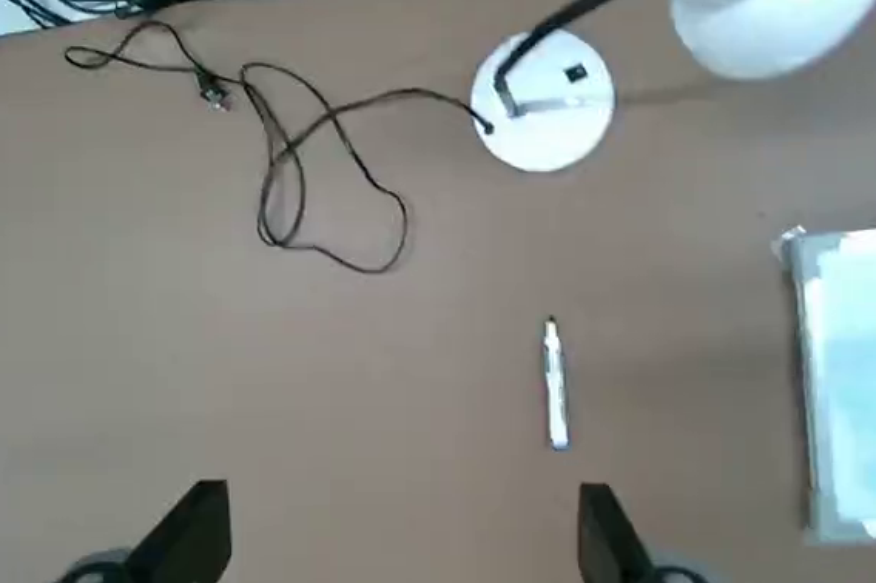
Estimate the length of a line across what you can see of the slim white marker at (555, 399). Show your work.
Physical size ~ 13.6 cm
Opposite edges: (551, 316), (559, 450)
Size in the image = sqrt((559 - 551)**2 + (450 - 316)**2) = 134 px
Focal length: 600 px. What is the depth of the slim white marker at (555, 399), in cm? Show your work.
Distance from the camera = focal length * physical size / size in the image = 600 * 13.6 / 134 = 60.9 cm
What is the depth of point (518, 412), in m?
0.620
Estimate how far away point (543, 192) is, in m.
0.611
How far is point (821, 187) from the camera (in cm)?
57.6
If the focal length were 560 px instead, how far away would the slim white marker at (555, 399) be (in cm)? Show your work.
Distance from the camera = focal length * physical size / size in the image = 560 * 13.6 / 134 = 56.8 cm
